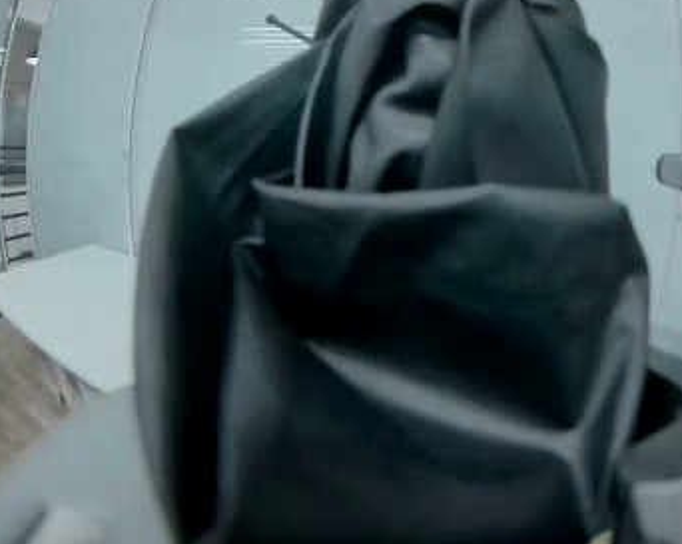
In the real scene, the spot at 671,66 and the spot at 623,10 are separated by 34 centimeters, point to point.
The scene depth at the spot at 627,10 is 51 centimeters.
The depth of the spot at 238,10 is 102 centimeters.
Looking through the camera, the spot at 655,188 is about 73 centimeters away.
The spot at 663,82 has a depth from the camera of 56 centimeters.
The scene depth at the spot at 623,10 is 51 centimeters.
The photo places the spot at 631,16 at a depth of 51 centimeters.
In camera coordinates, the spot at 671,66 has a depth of 52 centimeters.
